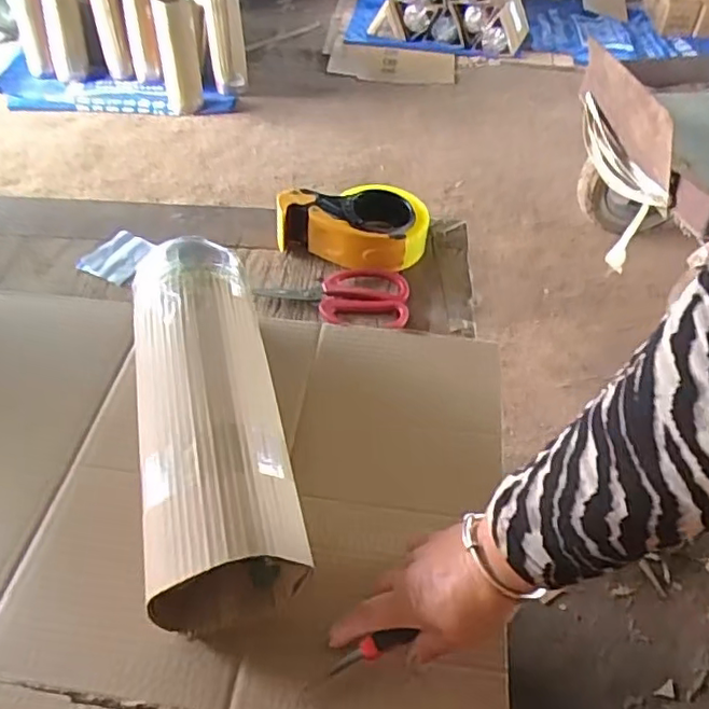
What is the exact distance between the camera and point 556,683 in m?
1.057

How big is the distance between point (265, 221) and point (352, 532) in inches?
16.93

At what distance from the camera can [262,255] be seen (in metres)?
0.781

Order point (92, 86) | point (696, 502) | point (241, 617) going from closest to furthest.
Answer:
1. point (696, 502)
2. point (241, 617)
3. point (92, 86)

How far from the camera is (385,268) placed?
757 millimetres

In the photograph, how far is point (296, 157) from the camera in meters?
1.975

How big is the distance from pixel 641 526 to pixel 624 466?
0.037 metres

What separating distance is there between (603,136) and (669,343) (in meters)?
1.356

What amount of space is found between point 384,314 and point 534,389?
83.6 centimetres

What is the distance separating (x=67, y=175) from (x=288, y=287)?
50.42 inches

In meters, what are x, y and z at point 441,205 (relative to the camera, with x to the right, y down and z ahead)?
(0.267, -0.460, 1.974)

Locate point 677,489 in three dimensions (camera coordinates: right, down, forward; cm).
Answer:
(16.0, 6.7, 31.8)

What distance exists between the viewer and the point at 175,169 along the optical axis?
71.87 inches

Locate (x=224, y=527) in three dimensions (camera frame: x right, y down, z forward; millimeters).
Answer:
(-85, 114, 421)

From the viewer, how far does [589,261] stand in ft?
6.020

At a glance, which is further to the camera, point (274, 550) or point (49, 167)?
point (49, 167)

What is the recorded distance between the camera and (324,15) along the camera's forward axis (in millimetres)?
2577

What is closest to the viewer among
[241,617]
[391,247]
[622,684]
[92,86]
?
[241,617]

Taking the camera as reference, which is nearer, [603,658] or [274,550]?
[274,550]

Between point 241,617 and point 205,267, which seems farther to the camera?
point 205,267

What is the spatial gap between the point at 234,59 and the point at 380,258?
1622 mm

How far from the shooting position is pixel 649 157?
1332 mm

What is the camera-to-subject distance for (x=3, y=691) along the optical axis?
0.444 m
